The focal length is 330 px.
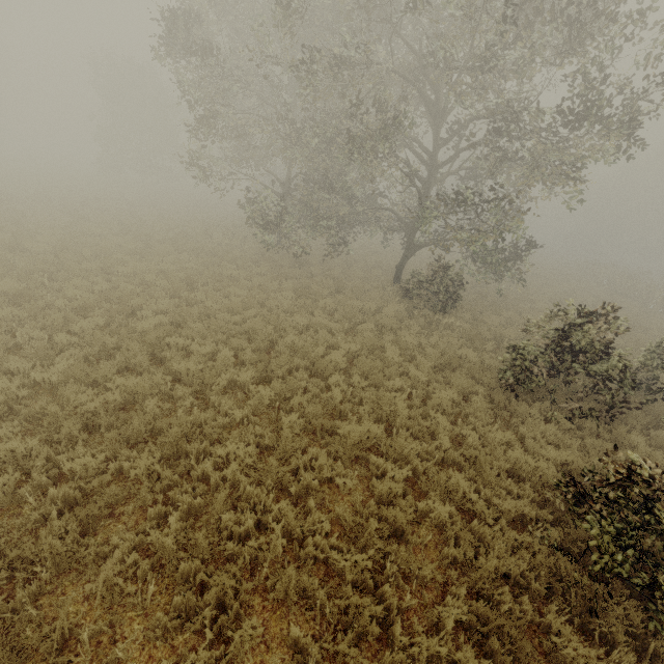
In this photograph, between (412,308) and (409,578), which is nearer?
(409,578)

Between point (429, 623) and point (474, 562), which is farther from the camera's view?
point (474, 562)

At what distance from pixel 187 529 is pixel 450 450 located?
5089mm

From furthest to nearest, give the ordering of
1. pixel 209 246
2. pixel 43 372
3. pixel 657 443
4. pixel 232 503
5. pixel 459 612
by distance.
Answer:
1. pixel 209 246
2. pixel 657 443
3. pixel 43 372
4. pixel 232 503
5. pixel 459 612

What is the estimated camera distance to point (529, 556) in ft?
16.1

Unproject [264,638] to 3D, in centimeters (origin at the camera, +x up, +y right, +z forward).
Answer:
(-345, -76, 373)

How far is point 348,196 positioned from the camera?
16.6m

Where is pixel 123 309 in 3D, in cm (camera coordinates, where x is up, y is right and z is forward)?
(68, -630, 1005)

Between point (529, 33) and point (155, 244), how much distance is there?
17.5 metres

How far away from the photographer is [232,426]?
6.91 meters

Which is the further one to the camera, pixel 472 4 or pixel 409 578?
pixel 472 4

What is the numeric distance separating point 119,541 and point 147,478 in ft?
3.10

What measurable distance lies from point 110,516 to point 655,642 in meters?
7.53

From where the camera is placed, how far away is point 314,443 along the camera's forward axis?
22.6 ft

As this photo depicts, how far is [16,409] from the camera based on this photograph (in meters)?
6.11

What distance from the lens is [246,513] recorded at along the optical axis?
5.15 meters

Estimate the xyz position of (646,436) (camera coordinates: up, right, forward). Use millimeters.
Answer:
(-2917, 8810, 9289)

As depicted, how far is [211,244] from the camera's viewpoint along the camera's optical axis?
1872 centimetres

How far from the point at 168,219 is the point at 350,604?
24.9m

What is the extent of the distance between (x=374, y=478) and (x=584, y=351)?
6.59 metres

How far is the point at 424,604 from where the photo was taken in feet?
14.8

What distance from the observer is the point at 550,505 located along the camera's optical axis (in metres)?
6.14

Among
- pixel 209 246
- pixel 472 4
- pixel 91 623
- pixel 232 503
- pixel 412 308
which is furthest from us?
pixel 209 246
